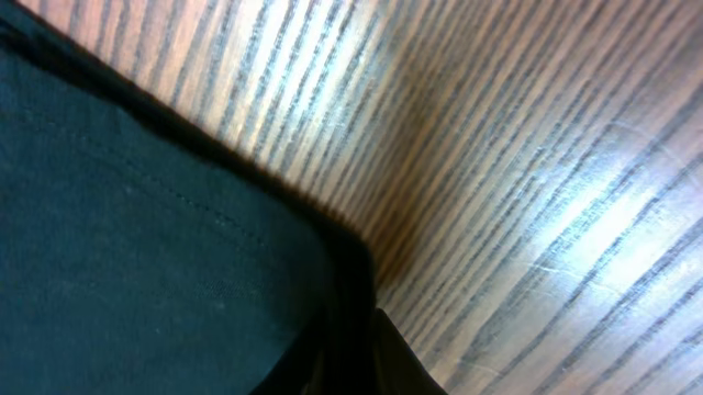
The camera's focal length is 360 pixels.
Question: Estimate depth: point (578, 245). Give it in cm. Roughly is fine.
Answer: 9 centimeters.

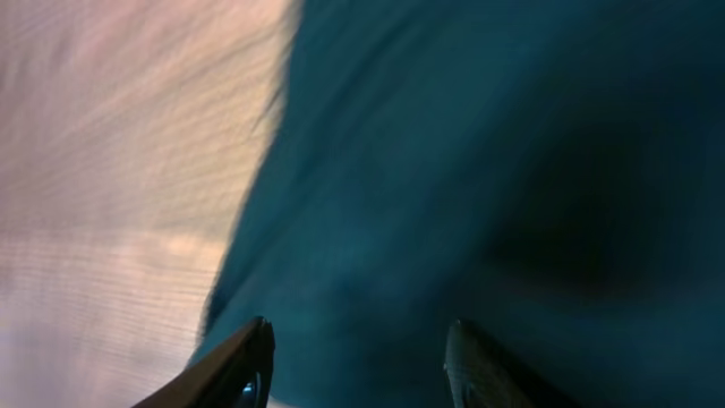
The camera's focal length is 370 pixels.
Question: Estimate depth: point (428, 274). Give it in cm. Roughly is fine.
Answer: 14 centimeters.

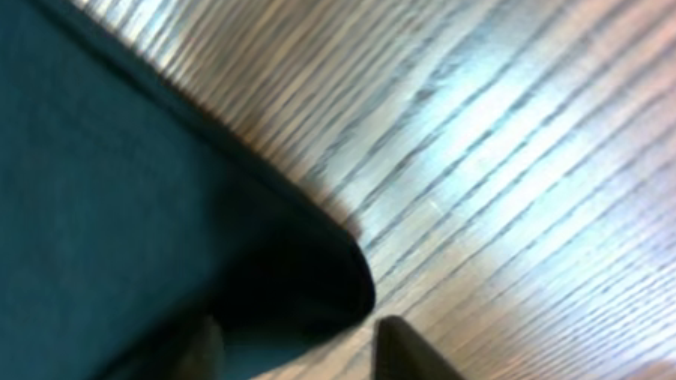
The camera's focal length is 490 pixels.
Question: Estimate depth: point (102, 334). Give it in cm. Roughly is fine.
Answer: 17 centimeters.

